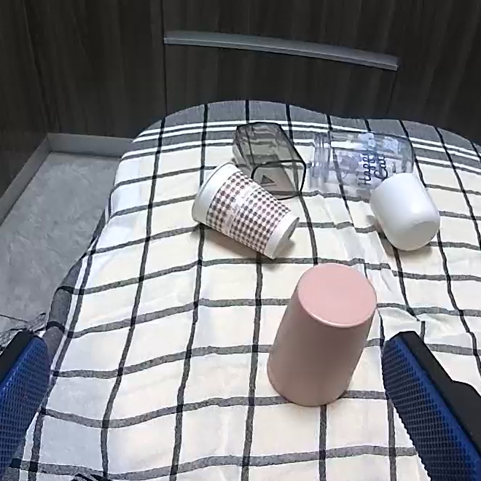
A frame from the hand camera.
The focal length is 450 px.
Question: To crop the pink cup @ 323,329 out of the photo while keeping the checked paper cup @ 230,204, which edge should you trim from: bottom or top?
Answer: bottom

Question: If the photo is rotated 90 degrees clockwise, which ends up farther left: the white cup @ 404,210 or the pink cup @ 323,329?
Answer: the pink cup

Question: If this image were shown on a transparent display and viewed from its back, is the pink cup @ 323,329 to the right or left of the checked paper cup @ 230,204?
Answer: left

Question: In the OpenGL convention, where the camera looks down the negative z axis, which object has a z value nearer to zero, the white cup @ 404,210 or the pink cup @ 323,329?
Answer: the pink cup

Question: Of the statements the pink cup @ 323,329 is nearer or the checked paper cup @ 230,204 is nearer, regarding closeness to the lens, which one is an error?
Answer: the checked paper cup is nearer

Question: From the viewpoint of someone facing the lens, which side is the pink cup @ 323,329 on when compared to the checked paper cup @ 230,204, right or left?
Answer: left

